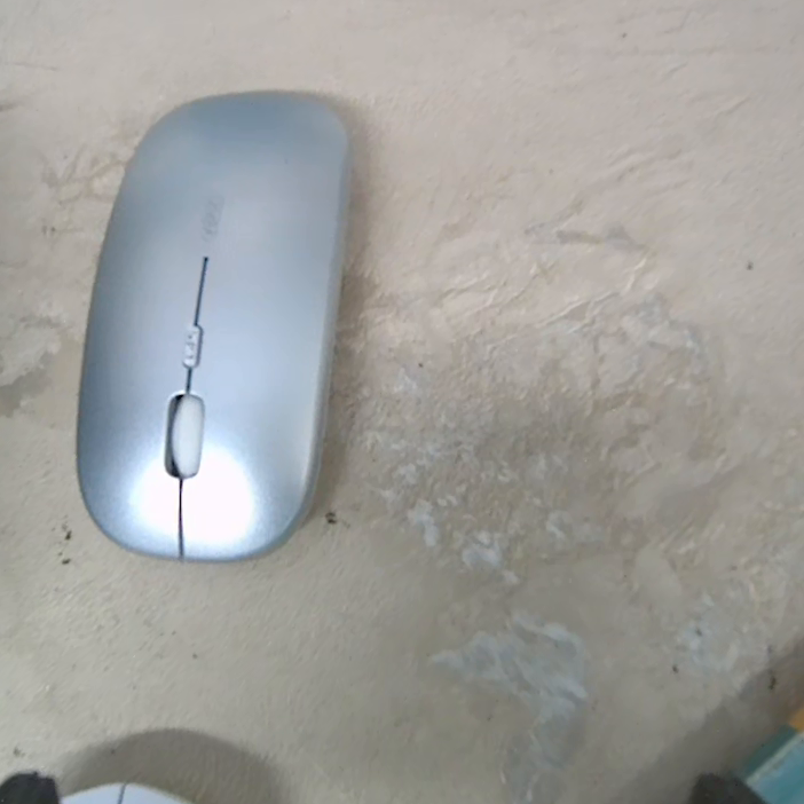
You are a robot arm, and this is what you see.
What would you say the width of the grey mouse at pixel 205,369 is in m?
The grey mouse at pixel 205,369: about 0.056 meters.
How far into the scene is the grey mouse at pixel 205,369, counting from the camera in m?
About 0.168 meters from the camera.
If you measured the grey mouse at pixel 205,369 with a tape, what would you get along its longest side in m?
It comes to about 0.106 meters.
